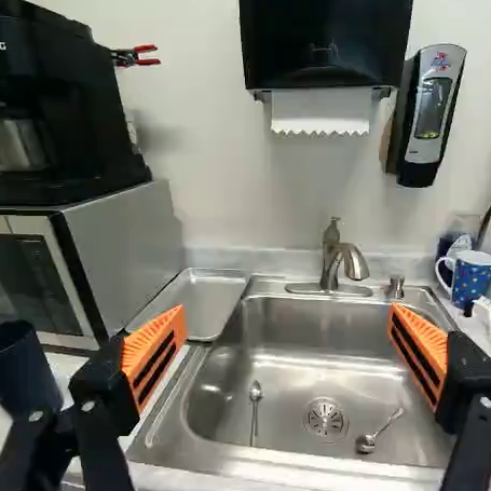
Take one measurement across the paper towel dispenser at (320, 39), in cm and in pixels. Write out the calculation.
Actual span ≈ 27.5 cm
Opposite edges: (242, 39), (407, 39)
Span in pixels = 407 - 242 = 165 px
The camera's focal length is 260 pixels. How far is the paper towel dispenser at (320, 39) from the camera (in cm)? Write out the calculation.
Depth = focal length * actual span / span in pixels = 260 * 27.5 / 165 = 43.3 cm
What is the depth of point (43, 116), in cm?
45.7
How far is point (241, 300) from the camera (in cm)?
68.3
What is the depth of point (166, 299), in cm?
69.3
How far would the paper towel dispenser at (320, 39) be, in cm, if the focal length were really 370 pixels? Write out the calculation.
Depth = focal length * actual span / span in pixels = 370 * 27.5 / 165 = 61.7 cm
